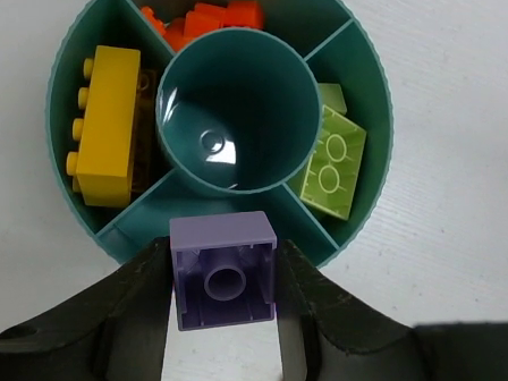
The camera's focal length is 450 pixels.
In terms of width, is the yellow brick at column 103, row 162 larger than 10 millimeters? True or false? -> True.
State whether the yellow brick at column 103, row 162 lies to the right or left of the round teal dish at column 322, row 32 as seen in the image. -> Left.
Would getting the round teal dish at column 322, row 32 to the pale purple lego at column 221, row 253 involve moving it closer to the camera or farther from the camera? -> Closer.
The lime green brick at column 324, row 183 is the target. Which way does the yellow brick at column 103, row 162 have to move in the image to reach it, right or left? -> Right.
For the round teal dish at column 322, row 32, the stationary target, which direction must the pale purple lego at column 221, row 253 be moved horizontally in the image? -> Right.
If someone dragged the pale purple lego at column 221, row 253 to the lime green brick at column 324, row 183, would that drag bring the object closer to the camera or farther from it? -> Farther.
Which way in the image, up or down, should the robot move the lime green brick at column 324, row 183 to put it at the pale purple lego at column 221, row 253? -> Down.
